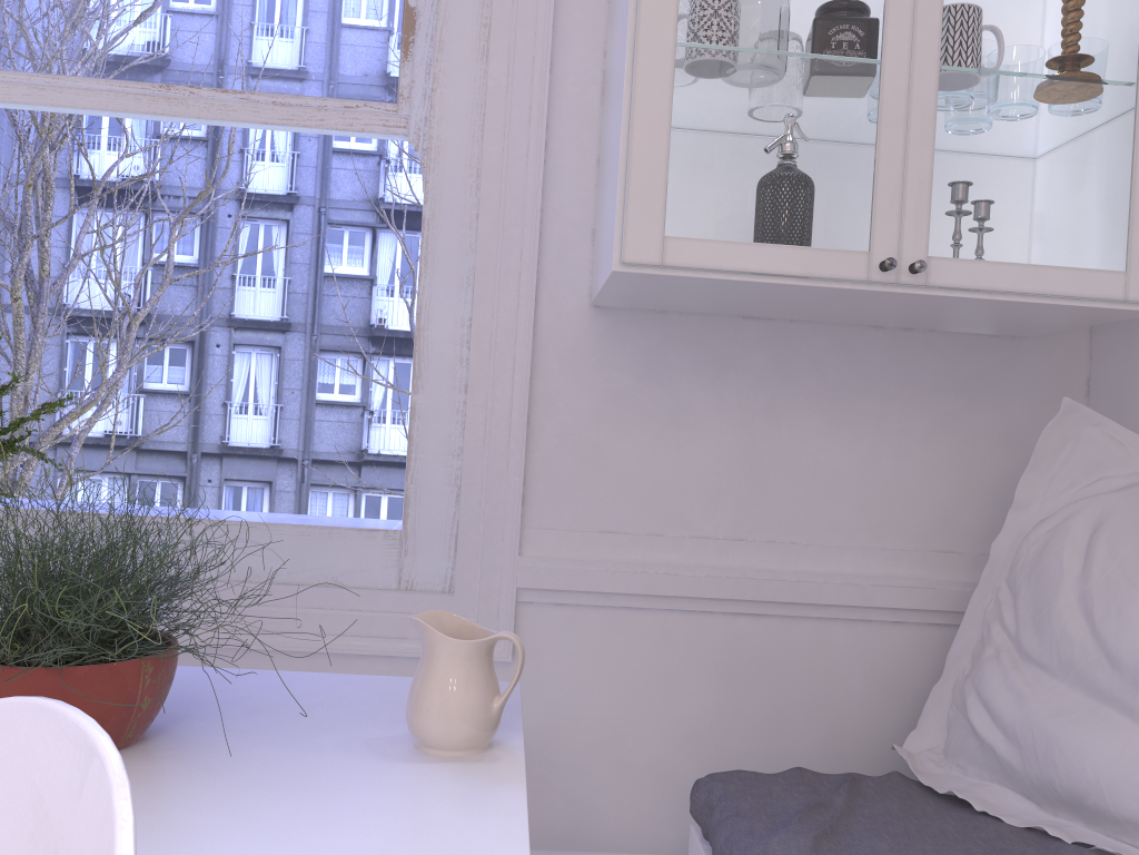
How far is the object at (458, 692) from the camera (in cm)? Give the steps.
Endpoints: (448, 611), (448, 755)
Actual size ≈ 17.3 cm
Apparent size = 755 - 611 = 144 px
Focal length ≈ 990 px
Depth = focal length · actual size / apparent size = 990 · 17.3 / 144 = 118.9 cm
